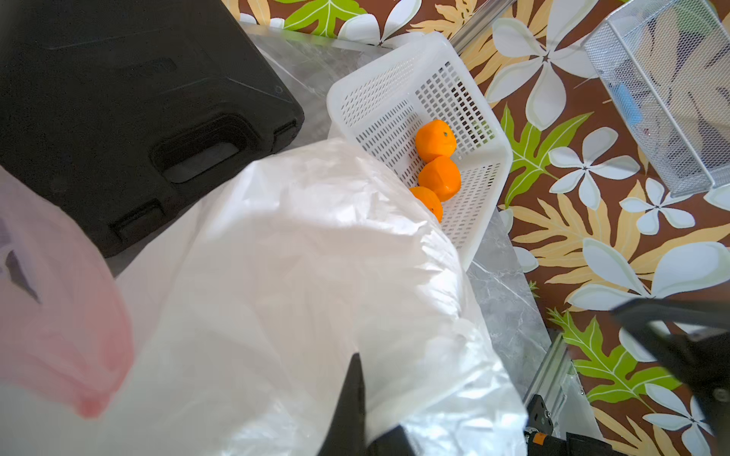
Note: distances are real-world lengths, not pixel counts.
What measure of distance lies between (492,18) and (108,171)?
744 mm

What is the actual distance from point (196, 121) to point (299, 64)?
226mm

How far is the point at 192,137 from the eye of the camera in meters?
0.24

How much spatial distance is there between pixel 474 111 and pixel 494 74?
0.21m

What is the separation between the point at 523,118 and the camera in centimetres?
59.7

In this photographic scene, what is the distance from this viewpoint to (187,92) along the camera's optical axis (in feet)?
0.76

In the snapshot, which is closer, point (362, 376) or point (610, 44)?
point (362, 376)

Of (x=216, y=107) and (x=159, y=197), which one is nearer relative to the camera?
(x=159, y=197)

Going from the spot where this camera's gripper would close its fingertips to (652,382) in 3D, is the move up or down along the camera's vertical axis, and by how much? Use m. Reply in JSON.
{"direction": "down", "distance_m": 0.258}

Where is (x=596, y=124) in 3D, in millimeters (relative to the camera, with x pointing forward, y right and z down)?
(505, 462, -187)

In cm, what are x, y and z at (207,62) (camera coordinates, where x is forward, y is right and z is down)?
(24.8, -15.1, -14.9)

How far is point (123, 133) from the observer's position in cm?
19.7

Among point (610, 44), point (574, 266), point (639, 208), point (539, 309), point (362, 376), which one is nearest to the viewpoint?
point (362, 376)

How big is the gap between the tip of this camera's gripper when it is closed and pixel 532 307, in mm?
660

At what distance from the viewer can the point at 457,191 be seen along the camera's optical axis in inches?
17.72

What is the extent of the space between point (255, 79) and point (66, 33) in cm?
13.5

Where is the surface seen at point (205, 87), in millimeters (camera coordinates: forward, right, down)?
(241, -149, -122)

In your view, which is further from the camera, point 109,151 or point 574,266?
point 574,266

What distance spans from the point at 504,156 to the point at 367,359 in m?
0.52

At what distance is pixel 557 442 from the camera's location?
0.42 m

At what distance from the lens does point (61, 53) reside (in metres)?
0.19

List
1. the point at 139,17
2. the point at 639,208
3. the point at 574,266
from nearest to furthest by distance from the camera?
the point at 139,17
the point at 639,208
the point at 574,266

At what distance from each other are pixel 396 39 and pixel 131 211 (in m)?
0.58

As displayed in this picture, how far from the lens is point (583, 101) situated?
0.51 m

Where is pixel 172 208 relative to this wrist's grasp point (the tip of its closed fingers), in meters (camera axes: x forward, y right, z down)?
(0.121, -0.162, -0.064)

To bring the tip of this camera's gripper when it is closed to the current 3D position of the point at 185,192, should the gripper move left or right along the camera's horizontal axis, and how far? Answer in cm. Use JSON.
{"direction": "left", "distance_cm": 15.9}

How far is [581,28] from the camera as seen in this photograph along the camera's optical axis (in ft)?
1.61
